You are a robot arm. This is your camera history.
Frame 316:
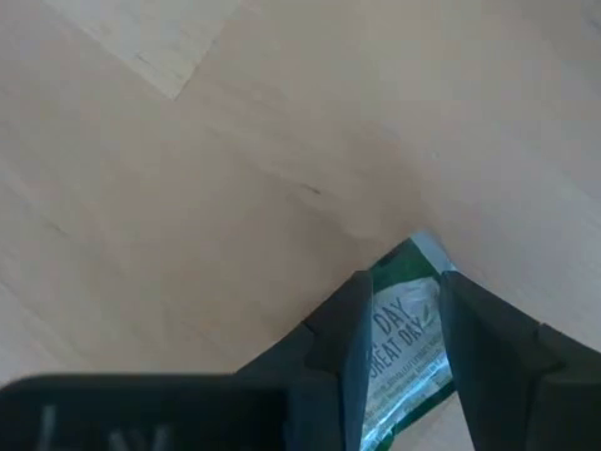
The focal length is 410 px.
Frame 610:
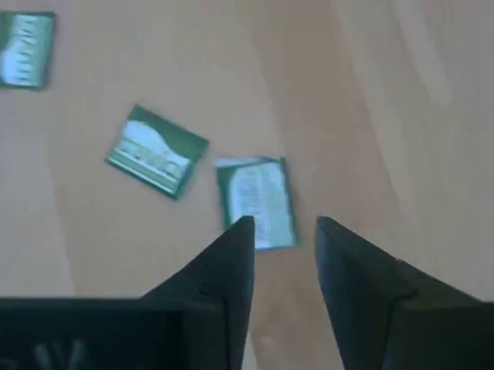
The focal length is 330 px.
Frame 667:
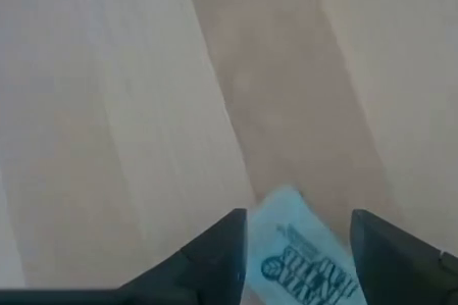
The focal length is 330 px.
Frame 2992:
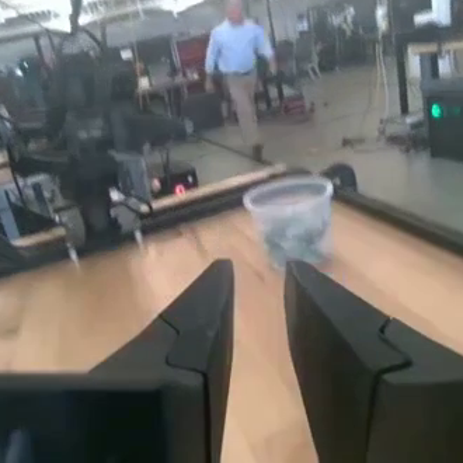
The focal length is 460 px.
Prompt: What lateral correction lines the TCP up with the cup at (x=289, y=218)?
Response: 6.7 cm to the right

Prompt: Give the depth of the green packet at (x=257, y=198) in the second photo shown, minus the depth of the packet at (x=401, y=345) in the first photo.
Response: 8.2 cm

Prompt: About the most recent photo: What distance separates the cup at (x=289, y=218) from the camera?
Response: 50.0 cm

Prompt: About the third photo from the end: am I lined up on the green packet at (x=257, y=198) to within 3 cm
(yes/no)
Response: yes

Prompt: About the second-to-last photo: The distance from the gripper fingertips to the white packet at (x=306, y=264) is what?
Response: 1.5 cm

